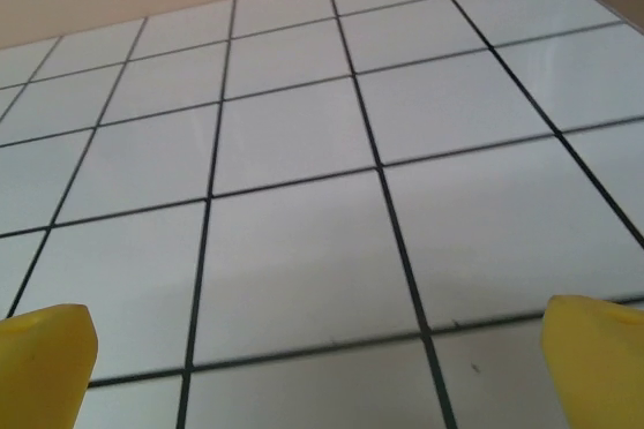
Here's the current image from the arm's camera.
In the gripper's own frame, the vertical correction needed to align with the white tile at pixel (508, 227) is 5.2 cm down.
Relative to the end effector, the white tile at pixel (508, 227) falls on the right.
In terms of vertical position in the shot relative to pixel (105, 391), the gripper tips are further up.
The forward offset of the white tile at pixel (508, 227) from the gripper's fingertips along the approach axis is 10.8 cm.
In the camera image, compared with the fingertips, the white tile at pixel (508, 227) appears higher.
